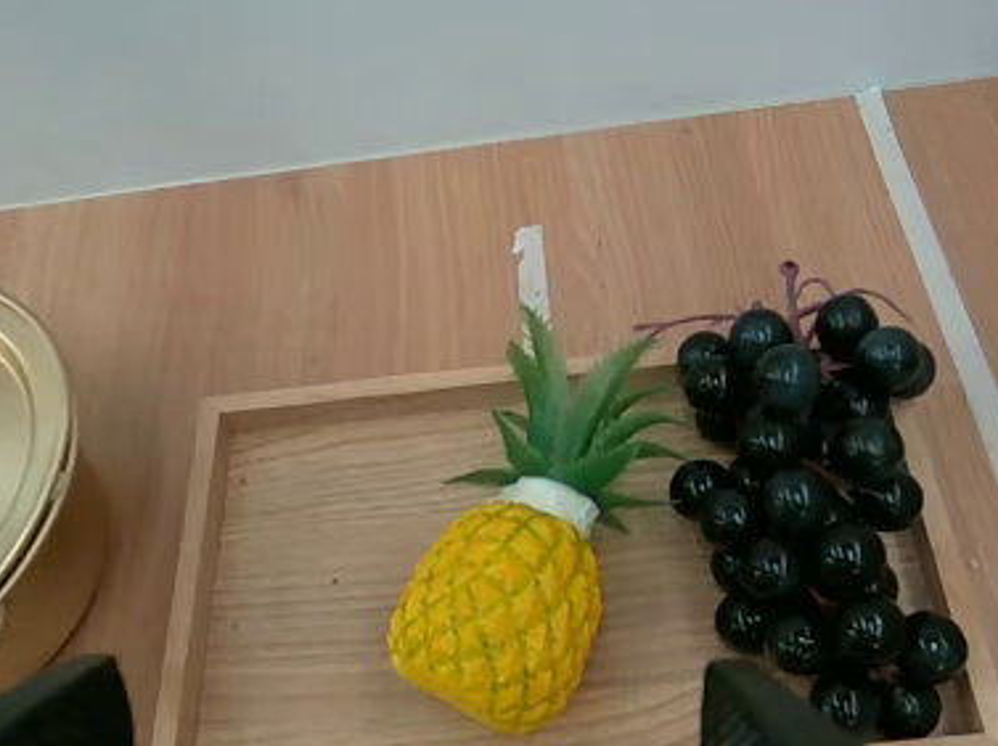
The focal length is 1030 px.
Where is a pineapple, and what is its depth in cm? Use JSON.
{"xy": [499, 615], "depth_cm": 29.0}
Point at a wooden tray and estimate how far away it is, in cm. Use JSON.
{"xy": [292, 726], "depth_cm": 33.7}
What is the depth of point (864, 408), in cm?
33.8
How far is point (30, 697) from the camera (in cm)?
9.7
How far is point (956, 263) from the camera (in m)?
0.420
